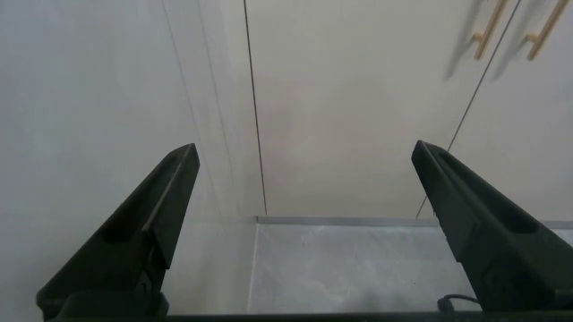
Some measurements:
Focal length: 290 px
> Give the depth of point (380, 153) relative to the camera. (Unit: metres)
About 0.606 metres
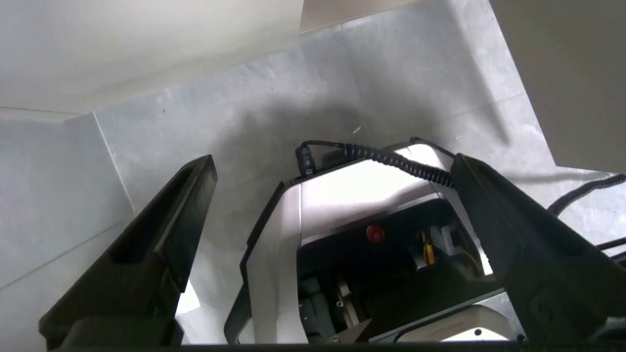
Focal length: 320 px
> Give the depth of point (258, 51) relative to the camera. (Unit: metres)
About 0.502 metres
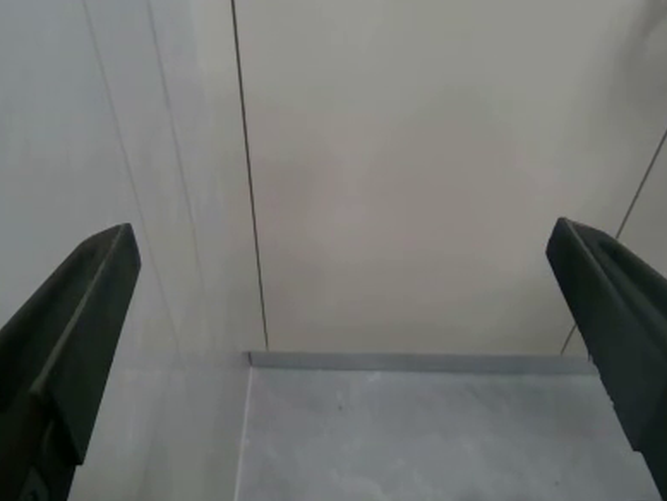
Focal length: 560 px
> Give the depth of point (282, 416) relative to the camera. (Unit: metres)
About 0.783 metres
